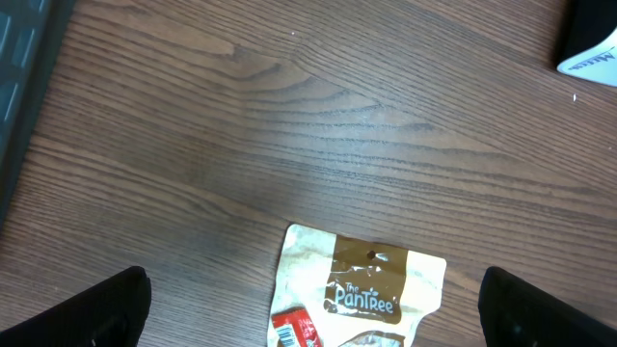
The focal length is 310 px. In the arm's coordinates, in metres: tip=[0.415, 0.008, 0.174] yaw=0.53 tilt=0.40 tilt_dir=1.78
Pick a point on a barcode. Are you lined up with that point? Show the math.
Barcode: at (285, 333)
Going straight down, the gripper lands at: (282, 197)
Gap right in the image ~ 0.002 m
Gap up in the image ~ -0.114 m
Image right, in the arm's axes = (cos(yaw), sin(yaw)) = (cos(0.53), sin(0.53)) = (0.863, 0.506)
Image up, in the arm's axes = (-sin(yaw), cos(yaw)) = (-0.506, 0.863)
Move = gap right * image right + gap up * image up = 0.002 * (0.863, 0.506) + (-0.114) * (-0.506, 0.863) = (0.059, -0.097) m
New position = tip + move = (0.415, 0.008) + (0.059, -0.097) = (0.474, -0.089) m
Length of the move = sqrt(0.059**2 + (-0.097)**2) = 0.114 m
Lined up (within 0.02 m)? 0.114 >= 0.02, so no
